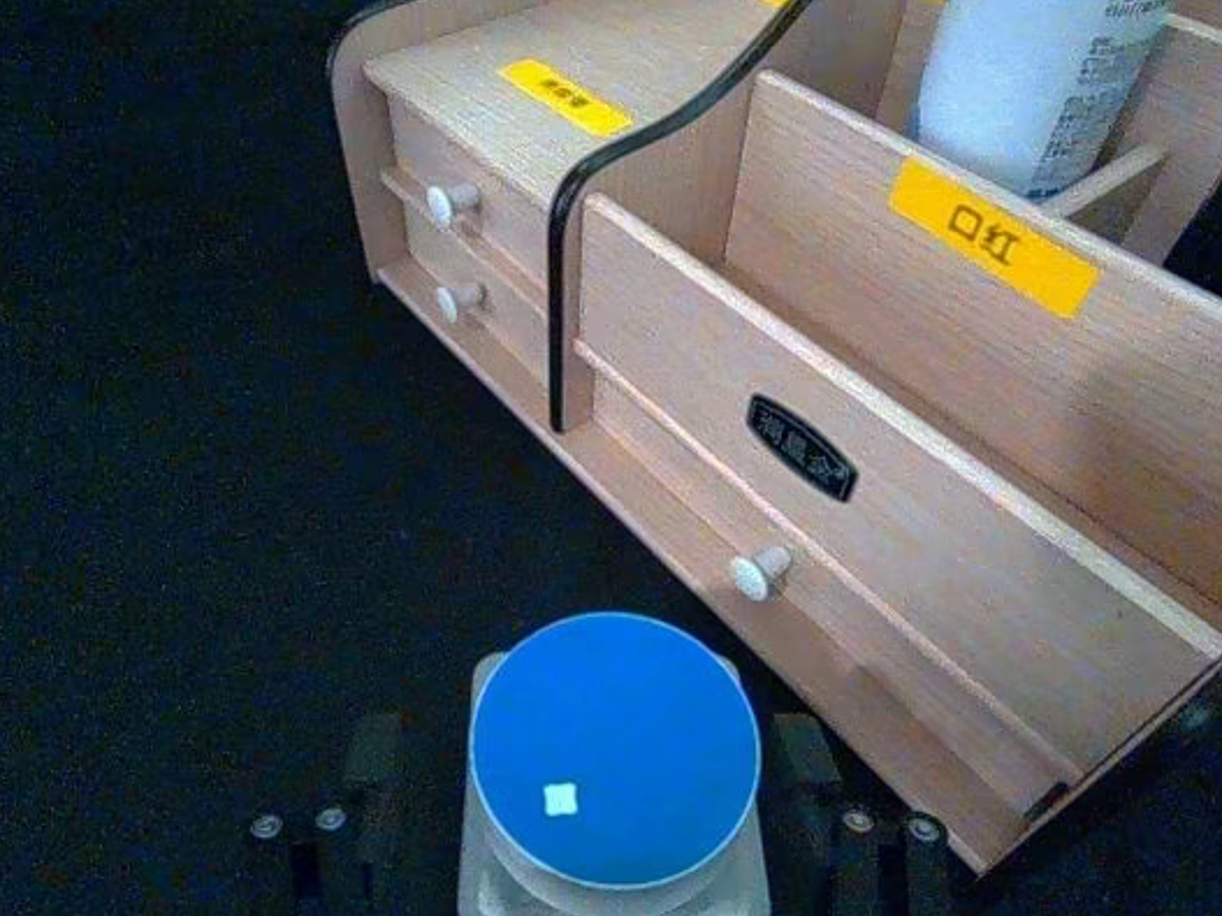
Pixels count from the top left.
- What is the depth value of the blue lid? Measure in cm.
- 16.7 centimetres
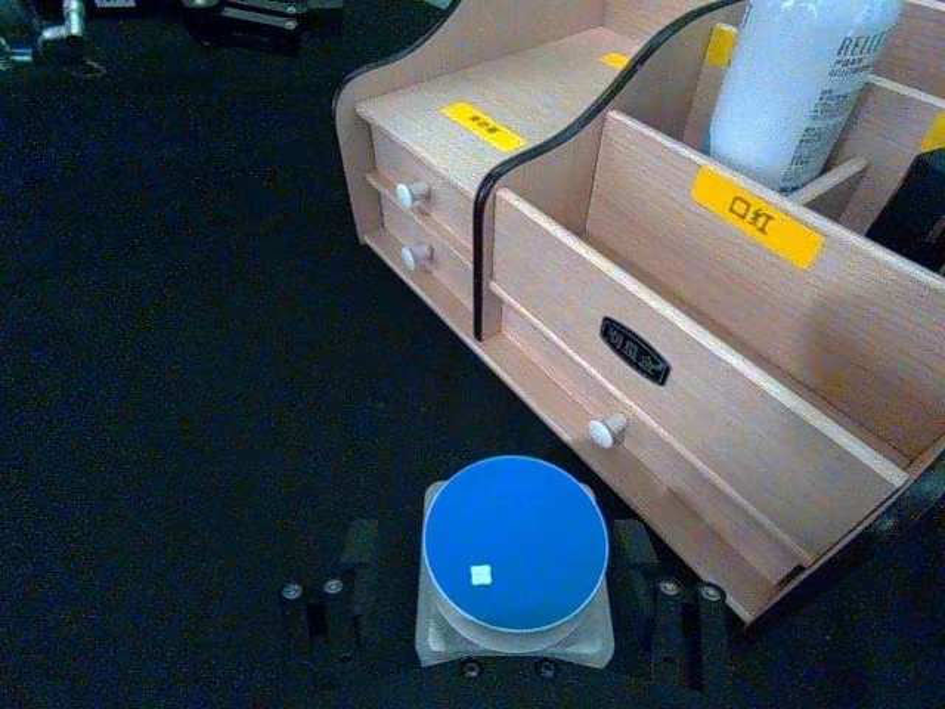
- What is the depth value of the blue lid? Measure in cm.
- 16.9 centimetres
